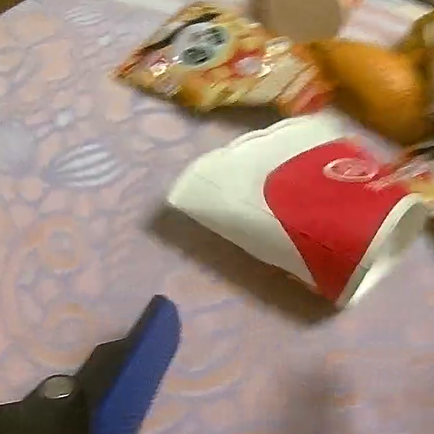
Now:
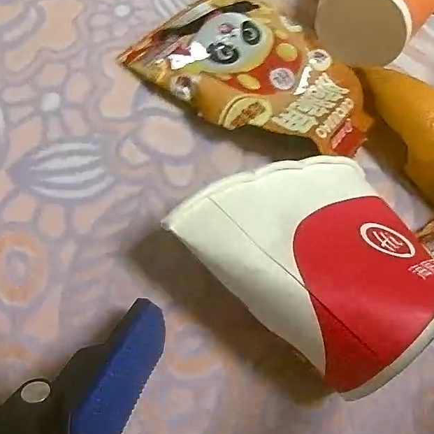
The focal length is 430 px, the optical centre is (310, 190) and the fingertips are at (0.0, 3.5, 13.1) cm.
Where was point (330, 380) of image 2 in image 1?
[320, 288]
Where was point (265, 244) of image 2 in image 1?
[245, 197]
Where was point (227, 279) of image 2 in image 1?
[220, 229]
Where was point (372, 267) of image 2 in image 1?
[338, 195]
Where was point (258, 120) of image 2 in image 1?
[230, 100]
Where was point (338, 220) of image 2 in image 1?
[304, 166]
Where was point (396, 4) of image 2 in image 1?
out of view
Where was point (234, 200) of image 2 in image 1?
[214, 169]
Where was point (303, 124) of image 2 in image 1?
[267, 96]
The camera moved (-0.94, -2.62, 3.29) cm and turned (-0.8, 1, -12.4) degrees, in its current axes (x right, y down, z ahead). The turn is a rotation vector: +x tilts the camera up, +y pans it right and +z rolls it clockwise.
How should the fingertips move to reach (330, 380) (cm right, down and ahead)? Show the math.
Match in image 1: (320, 288)
Lens distortion: too large to triangulate
Depth ≈ 11.5 cm
Right of the camera ≈ 0.6 cm
Down from the camera ≈ 5.5 cm
Offset = (right, down, depth) - fingertips = (0.6, 5.5, 11.5) - (0.0, 3.5, 13.1) = (0.6, 2.0, -1.6) cm
Would closing now pinch that exact spot? maybe
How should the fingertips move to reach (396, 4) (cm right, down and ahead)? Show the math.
Match in image 1: out of view, so can't triangulate
Depth ≈ 20.4 cm
Right of the camera ≈ 4.4 cm
Down from the camera ≈ -9.6 cm
Offset = (right, down, depth) - fingertips = (4.4, -9.6, 20.4) - (0.0, 3.5, 13.1) = (4.4, -13.1, 7.3) cm
Would closing now pinch that exact spot? no
